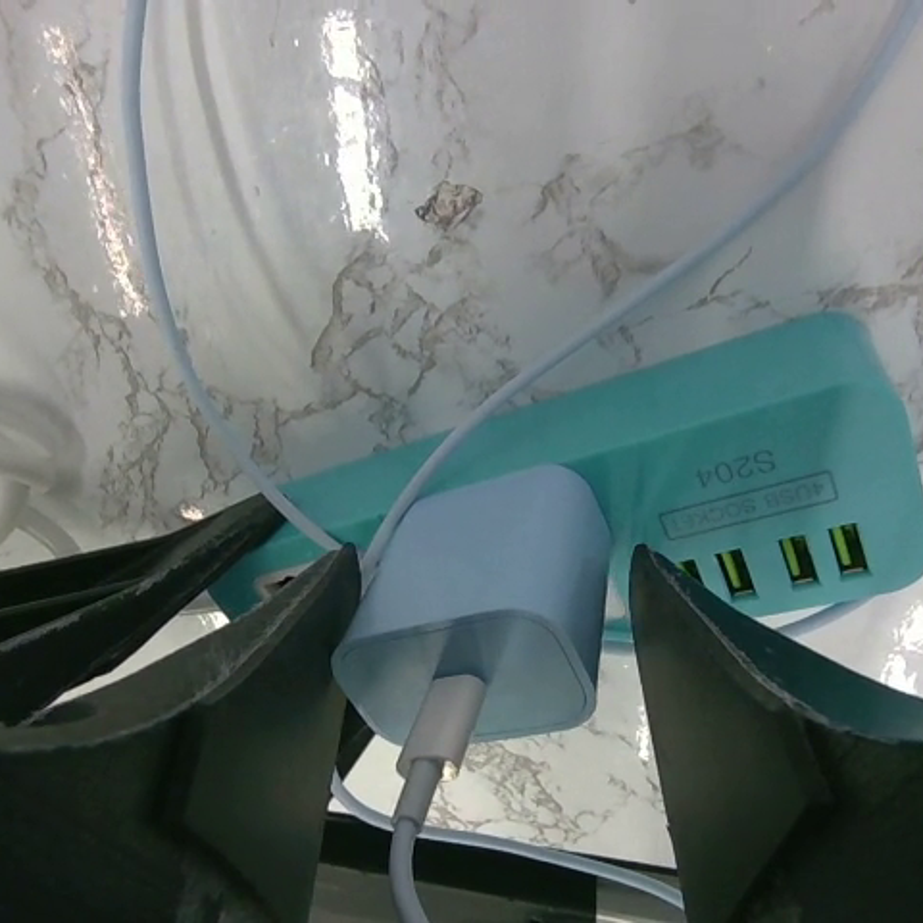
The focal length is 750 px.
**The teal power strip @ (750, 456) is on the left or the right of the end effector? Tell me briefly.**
Right, no doubt.

